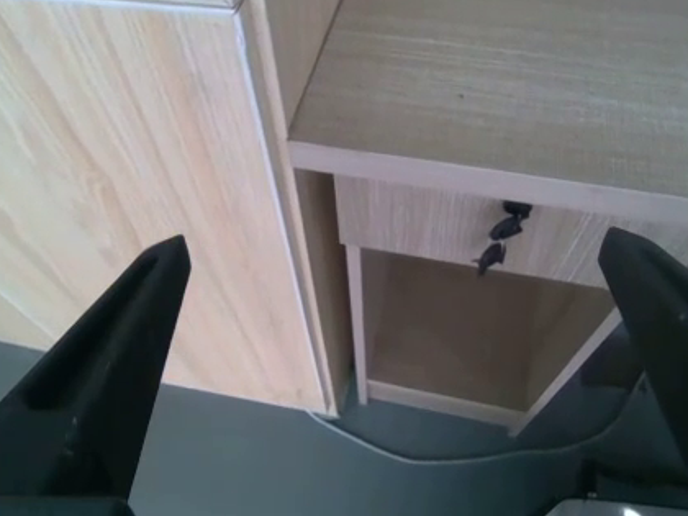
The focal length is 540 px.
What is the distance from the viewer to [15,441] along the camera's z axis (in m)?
0.075

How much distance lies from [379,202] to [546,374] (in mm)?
468

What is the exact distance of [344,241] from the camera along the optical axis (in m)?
0.513

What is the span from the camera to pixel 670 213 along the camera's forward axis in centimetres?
36.5

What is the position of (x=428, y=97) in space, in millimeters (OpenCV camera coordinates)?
(63, -121, 411)

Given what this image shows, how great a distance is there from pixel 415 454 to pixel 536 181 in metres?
0.723

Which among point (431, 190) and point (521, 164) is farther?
point (431, 190)

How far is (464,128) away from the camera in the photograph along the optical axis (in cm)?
39.2

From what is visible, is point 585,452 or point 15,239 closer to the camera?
point 15,239

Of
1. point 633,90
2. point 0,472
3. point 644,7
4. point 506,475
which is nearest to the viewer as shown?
point 0,472

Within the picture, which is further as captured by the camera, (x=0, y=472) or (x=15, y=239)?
(x=15, y=239)

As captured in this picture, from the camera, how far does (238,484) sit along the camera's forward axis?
0.954m

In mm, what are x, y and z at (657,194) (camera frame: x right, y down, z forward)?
(207, -42, 357)

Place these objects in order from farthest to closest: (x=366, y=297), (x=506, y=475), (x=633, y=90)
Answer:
(x=506, y=475)
(x=366, y=297)
(x=633, y=90)

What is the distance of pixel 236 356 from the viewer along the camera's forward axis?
30.76 inches

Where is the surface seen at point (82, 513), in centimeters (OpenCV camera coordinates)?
(-3.2, 3.2, 6.5)

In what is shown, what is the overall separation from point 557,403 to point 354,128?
0.809m

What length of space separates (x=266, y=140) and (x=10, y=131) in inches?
8.48

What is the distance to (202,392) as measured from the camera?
1047mm

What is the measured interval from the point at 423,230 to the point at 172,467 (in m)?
0.755

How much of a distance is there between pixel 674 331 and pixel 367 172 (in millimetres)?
309

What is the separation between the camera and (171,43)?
322 millimetres

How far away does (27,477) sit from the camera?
7.0cm
